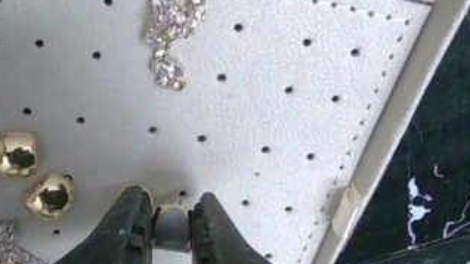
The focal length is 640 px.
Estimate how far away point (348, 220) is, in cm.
15.9
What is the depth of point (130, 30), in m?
0.132
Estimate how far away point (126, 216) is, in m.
0.120
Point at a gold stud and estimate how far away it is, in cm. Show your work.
Location: (50, 199)
Opposite edges: (36, 213), (71, 178)
Span in the image = √((71 − 36)² + (213 − 178)²) = 49 px
Real span ≈ 1.2 cm
Depth = focal length × real span / span in the image = 640 × 1.2 / 49 = 15.7 cm
